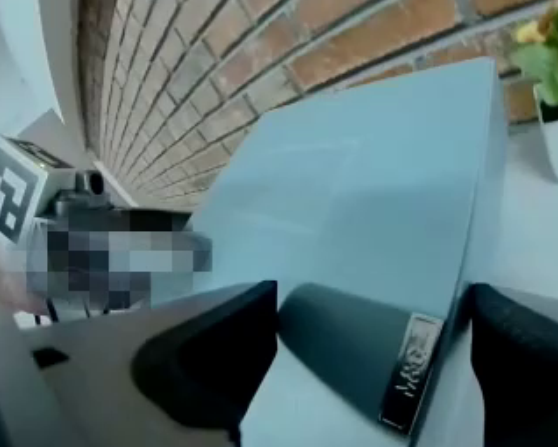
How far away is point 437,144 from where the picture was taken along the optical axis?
87 millimetres

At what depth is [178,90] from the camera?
559mm

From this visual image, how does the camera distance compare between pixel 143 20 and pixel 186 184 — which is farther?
pixel 186 184

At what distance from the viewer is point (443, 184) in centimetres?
8.2

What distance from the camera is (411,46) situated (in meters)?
0.202

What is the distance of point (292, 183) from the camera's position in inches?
5.26

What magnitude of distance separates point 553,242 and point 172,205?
5.013ft

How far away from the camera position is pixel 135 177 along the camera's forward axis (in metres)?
1.622

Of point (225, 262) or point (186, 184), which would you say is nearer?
point (225, 262)

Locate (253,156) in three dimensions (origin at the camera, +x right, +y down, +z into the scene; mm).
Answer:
(-17, -42, 171)

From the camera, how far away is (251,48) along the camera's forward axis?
13.38 inches

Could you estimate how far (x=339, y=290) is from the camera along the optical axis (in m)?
0.096

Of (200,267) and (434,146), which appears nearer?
(434,146)

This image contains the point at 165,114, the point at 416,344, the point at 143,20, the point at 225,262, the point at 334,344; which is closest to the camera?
the point at 416,344

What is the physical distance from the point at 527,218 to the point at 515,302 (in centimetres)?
15.8

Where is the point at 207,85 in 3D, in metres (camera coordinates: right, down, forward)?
(-0.148, -0.252, 0.475)

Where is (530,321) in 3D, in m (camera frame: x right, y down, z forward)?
(0.057, 0.029, 0.046)

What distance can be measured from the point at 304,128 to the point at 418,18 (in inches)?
7.01

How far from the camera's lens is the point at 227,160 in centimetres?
65.4

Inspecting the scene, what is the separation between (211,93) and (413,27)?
1.322ft

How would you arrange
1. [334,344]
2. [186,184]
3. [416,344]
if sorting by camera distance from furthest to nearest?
1. [186,184]
2. [334,344]
3. [416,344]

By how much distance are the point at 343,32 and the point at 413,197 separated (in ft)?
0.825

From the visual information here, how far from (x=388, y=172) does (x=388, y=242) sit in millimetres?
29
